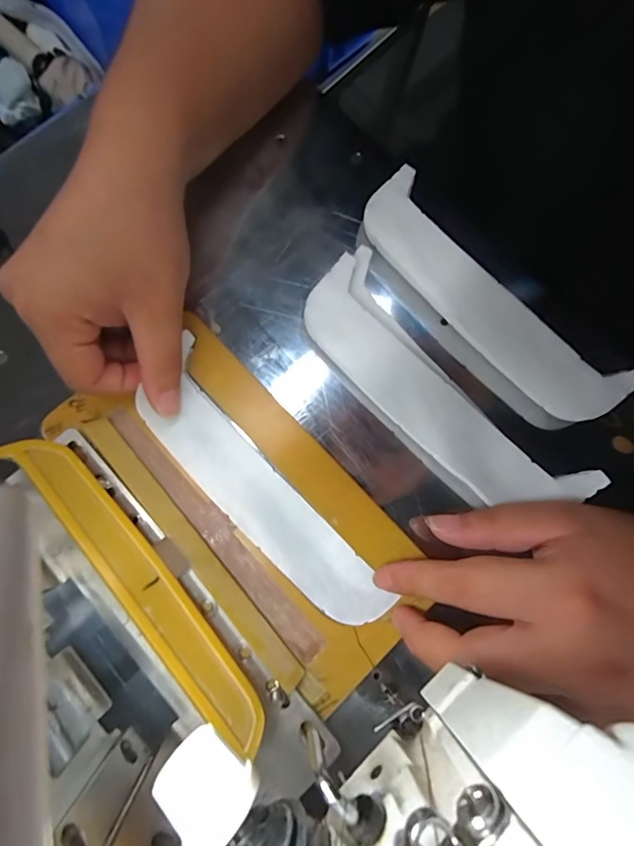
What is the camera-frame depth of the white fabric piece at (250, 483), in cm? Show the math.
Opposite edges: (141, 389), (360, 625)
Actual size parallel to the image plane ≈ 18.4 cm
Size in the image = sqrt((360 - 141)^2 + (625 - 389)^2) = 322 px
Focal length ≈ 430 px
Depth = focal length * actual size / size in the image = 430 * 18.4 / 322 = 24.6 cm
